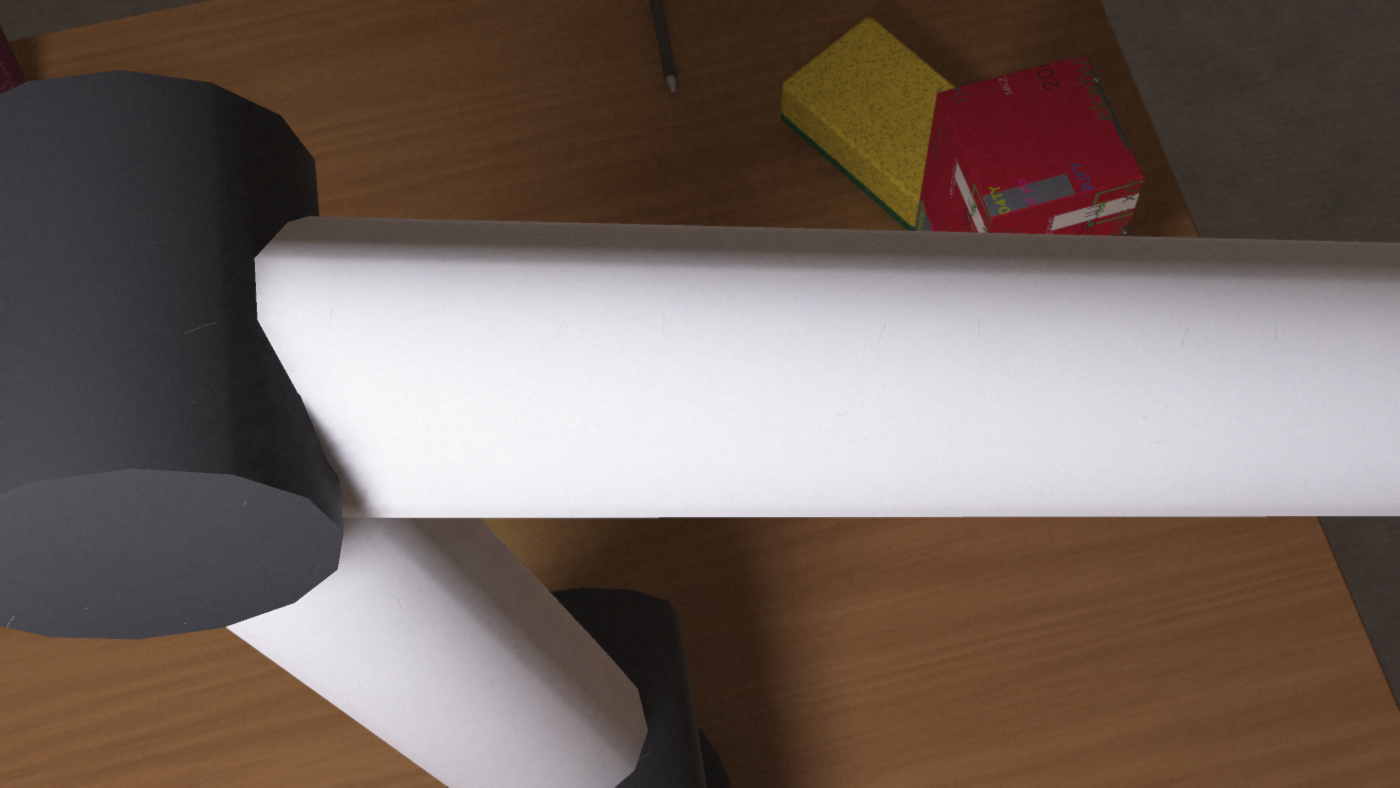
The sponge at (869,114) has a depth from the camera of 118.5cm.
The estimated distance from point (1070,104) to the sponge at (869,114) is 20.2cm.
The image puts point (555,107) at a depth of 122.9cm.
Point (677,221) is at a depth of 119.4cm.
From the viewpoint of this photo, point (256,677) is 107.5cm away.
The range from the camera to point (14,84) is 116.6cm.
From where the picture was taken, point (579,305) is about 56.1cm away.
Straight-line distance, point (677,221) to point (854,78): 12.5cm.
